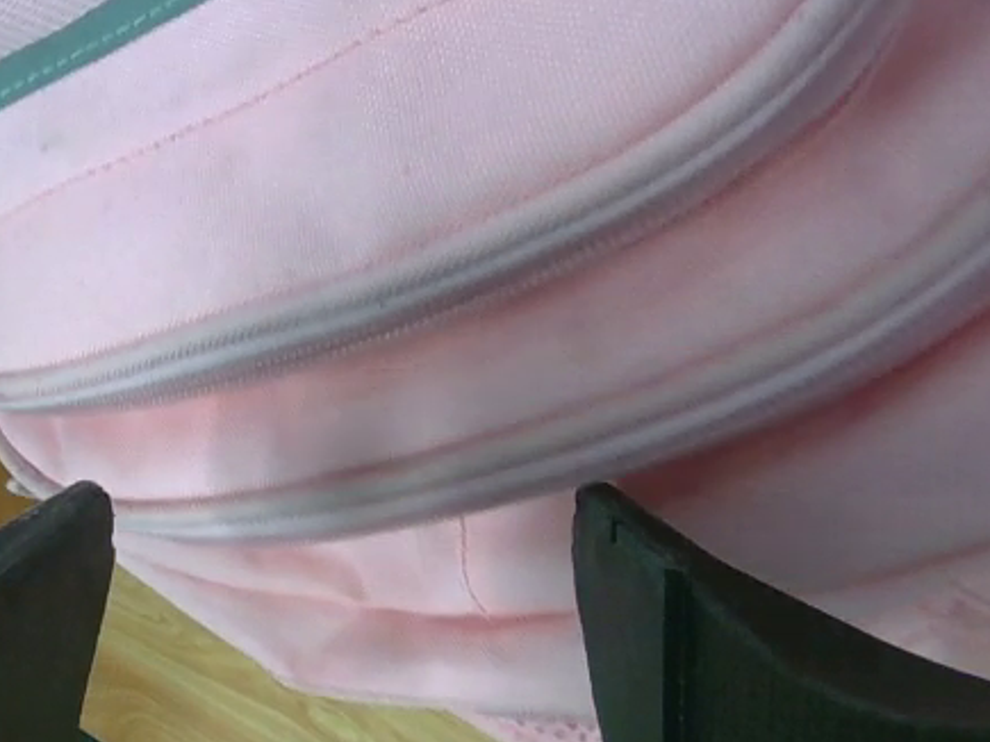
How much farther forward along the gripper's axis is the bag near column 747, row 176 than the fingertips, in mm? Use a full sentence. The remaining forward travel before the fingers are even with the bag near column 747, row 176 is 12 mm.
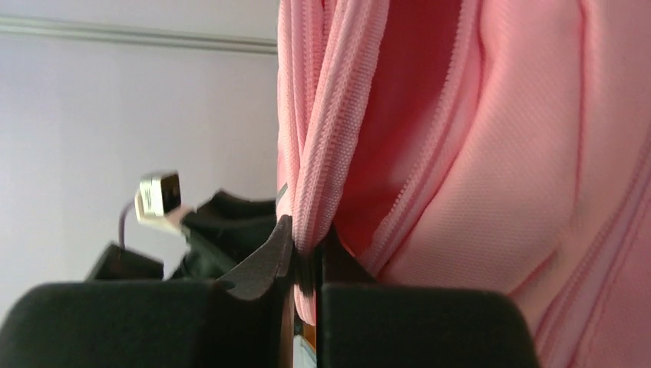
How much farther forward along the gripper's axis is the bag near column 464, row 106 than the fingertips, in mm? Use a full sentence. The remaining forward travel before the fingers are even with the bag near column 464, row 106 is 15 mm.
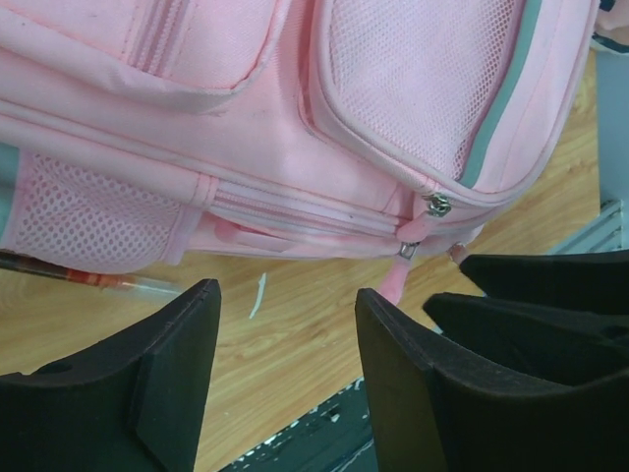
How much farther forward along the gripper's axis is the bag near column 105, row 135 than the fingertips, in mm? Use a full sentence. The remaining forward travel before the fingers are even with the bag near column 105, row 135 is 36 mm.
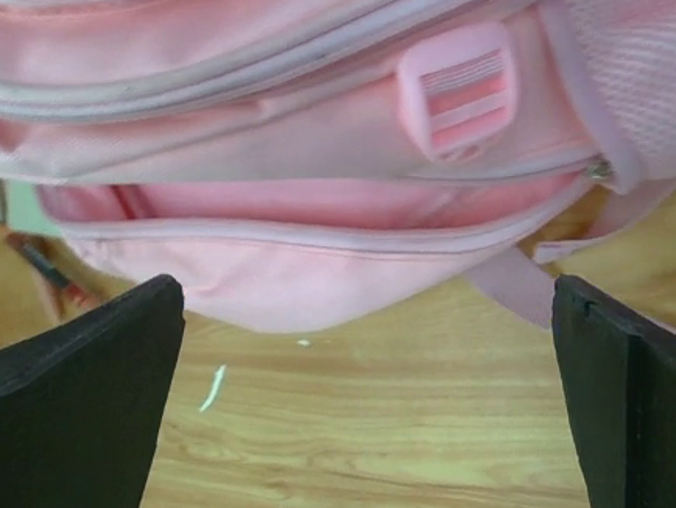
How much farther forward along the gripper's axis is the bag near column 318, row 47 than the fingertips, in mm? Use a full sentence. The remaining forward travel before the fingers are even with the bag near column 318, row 47 is 45 mm.
